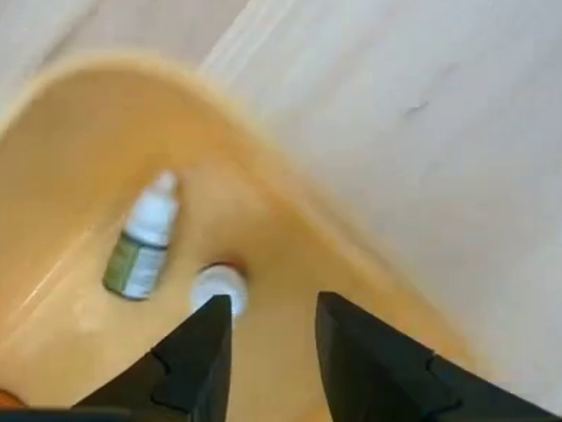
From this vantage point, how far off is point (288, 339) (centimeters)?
Its depth is about 18.7 cm.
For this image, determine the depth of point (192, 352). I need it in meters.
It's 0.072 m away.
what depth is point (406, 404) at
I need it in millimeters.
Maybe 62 mm.
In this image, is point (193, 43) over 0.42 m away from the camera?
no
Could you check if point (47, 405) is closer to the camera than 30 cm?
yes
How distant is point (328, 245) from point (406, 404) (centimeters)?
12.6 cm
